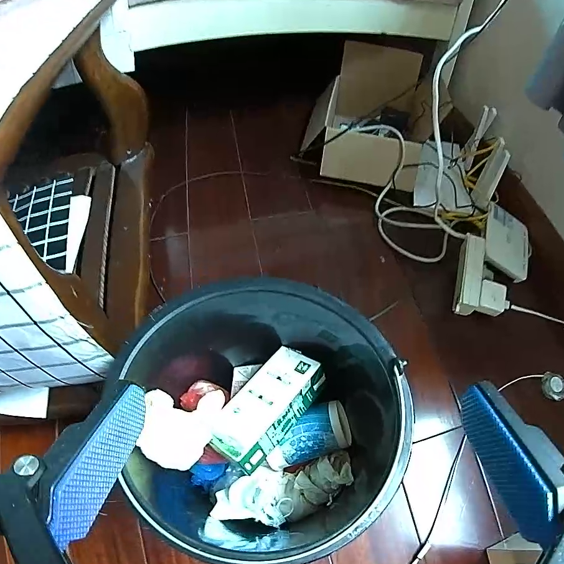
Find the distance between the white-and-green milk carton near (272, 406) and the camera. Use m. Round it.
0.34 meters
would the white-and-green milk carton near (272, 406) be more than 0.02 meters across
yes
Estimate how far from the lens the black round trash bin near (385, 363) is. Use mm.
295 millimeters
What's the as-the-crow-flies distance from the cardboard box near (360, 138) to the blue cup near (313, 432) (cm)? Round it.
53 centimeters
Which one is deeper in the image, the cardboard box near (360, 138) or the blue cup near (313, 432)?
the cardboard box
